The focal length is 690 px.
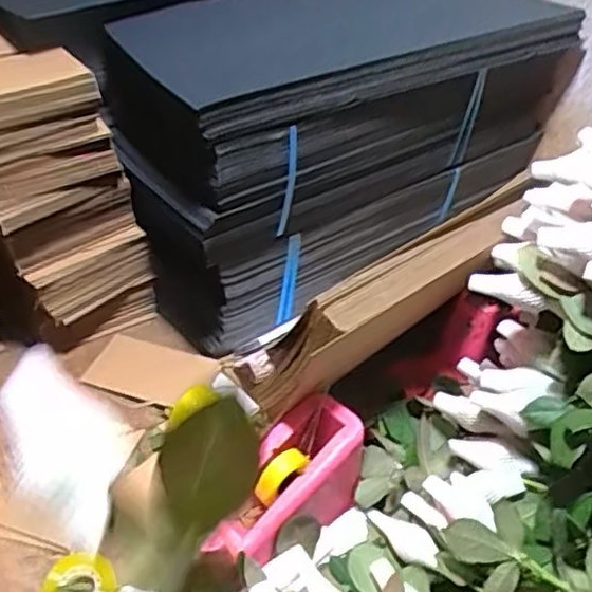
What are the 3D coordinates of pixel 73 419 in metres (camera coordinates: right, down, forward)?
(-0.096, 0.053, 0.298)

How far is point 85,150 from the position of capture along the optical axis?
0.67 metres

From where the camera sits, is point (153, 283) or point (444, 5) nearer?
point (153, 283)

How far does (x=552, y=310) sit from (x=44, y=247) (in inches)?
19.19

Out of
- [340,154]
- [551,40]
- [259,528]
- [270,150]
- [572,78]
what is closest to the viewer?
[259,528]

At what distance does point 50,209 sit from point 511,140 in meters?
0.59

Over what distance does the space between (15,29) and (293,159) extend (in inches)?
13.92

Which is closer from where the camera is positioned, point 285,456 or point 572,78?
point 285,456

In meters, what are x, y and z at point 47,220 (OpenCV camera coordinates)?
(-0.247, -0.075, 0.682)

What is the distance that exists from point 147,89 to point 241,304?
24.7 cm

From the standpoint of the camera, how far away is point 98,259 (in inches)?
29.17

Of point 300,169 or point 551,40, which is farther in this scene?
point 551,40

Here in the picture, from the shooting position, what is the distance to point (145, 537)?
23.5 cm

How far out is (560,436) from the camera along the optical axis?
0.56 meters

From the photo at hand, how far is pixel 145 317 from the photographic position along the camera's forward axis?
32.15 inches

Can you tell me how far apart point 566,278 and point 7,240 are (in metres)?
0.52

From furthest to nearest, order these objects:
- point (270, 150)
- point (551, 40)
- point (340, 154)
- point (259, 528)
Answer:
point (551, 40)
point (340, 154)
point (270, 150)
point (259, 528)

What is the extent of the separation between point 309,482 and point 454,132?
456 mm

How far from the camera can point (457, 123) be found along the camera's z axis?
0.80 m

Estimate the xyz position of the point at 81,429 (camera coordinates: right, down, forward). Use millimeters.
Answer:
(-95, 59, 305)

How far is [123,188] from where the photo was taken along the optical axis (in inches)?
28.48

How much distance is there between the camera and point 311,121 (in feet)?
2.15

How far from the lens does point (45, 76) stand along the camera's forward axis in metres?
0.59
